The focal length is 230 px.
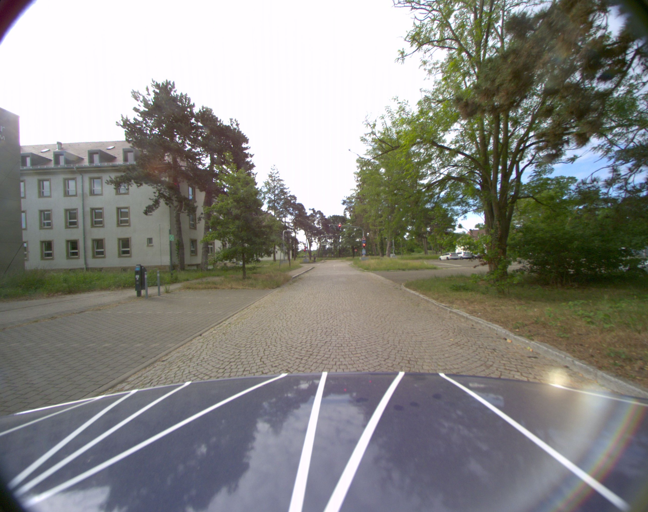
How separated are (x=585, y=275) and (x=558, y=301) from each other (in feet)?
5.65

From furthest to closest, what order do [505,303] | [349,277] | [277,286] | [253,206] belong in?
[349,277], [253,206], [277,286], [505,303]

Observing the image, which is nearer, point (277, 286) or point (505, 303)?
point (505, 303)

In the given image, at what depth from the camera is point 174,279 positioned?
1508 centimetres

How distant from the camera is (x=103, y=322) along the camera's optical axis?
649cm

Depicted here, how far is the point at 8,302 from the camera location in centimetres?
900

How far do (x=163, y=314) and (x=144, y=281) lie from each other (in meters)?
2.92

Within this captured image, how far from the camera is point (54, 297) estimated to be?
9.96m

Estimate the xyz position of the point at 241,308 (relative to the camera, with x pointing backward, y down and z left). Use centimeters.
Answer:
(-819, 180, 303)

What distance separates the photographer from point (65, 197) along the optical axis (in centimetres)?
2542

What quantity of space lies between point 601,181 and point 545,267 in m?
3.05

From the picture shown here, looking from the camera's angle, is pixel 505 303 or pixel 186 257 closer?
pixel 505 303

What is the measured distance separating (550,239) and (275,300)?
32.5ft

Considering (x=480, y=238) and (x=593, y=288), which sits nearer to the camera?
(x=480, y=238)

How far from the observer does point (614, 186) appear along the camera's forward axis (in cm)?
610

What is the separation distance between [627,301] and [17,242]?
26711 mm

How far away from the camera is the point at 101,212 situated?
26898 millimetres

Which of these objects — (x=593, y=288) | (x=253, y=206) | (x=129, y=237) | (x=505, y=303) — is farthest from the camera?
(x=129, y=237)

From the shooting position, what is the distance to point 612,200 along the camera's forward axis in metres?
6.31

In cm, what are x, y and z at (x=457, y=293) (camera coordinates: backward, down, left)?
(-769, 117, -448)

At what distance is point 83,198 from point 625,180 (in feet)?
131

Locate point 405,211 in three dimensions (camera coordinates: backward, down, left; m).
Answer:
(-10.13, -2.11, -3.58)

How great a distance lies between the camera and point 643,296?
6.67m
